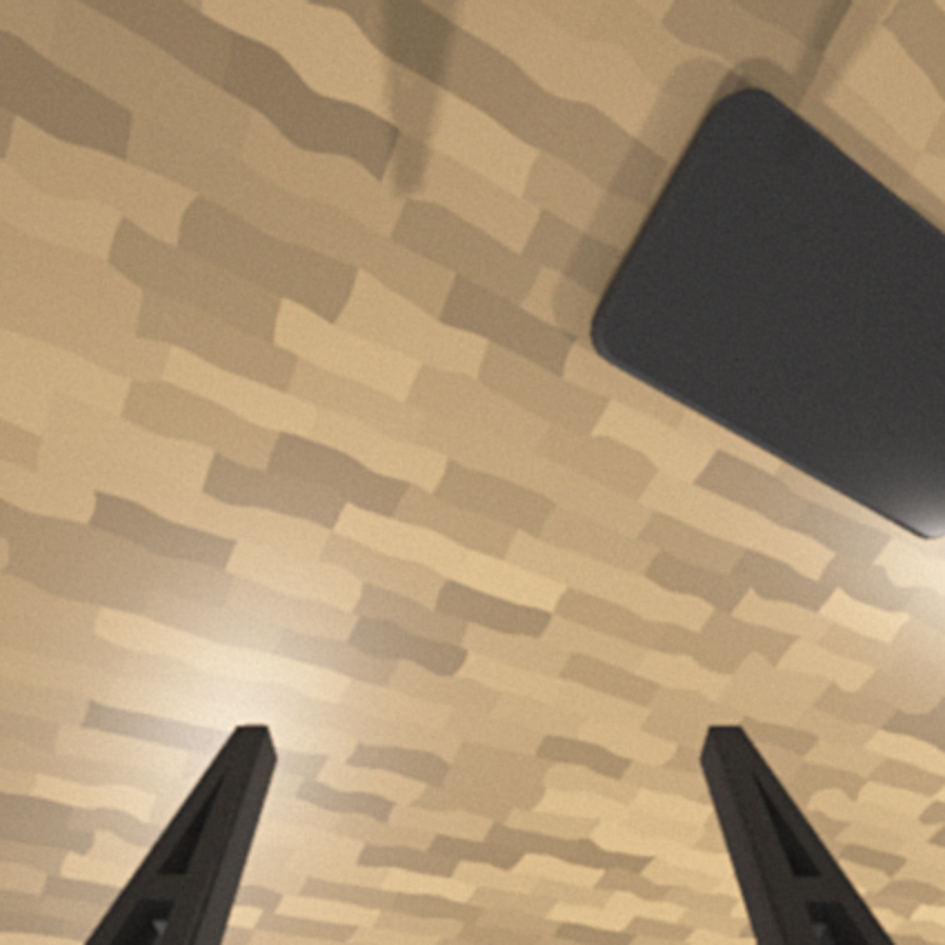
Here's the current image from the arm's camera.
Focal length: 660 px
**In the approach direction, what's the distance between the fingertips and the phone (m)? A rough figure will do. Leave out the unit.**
0.11

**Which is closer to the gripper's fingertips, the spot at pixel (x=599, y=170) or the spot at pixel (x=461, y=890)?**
spot at pixel (x=599, y=170)

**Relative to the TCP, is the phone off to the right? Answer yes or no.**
yes

